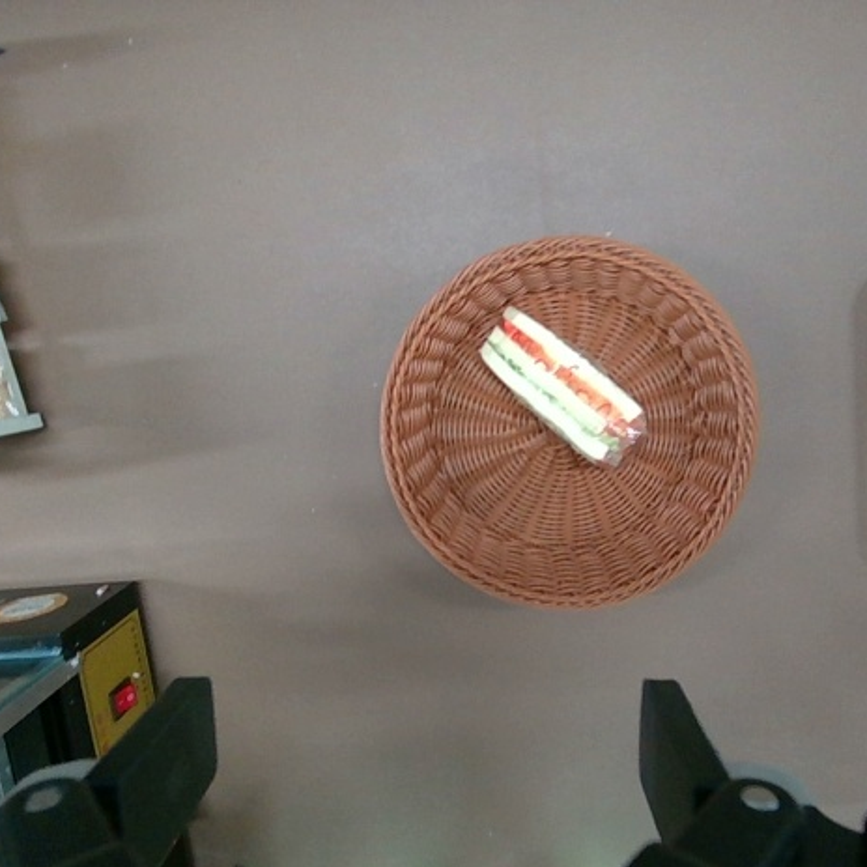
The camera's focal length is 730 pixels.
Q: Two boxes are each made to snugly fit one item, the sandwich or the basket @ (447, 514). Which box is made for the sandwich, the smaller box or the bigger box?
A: the smaller box
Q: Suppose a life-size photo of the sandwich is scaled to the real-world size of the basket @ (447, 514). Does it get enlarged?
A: yes
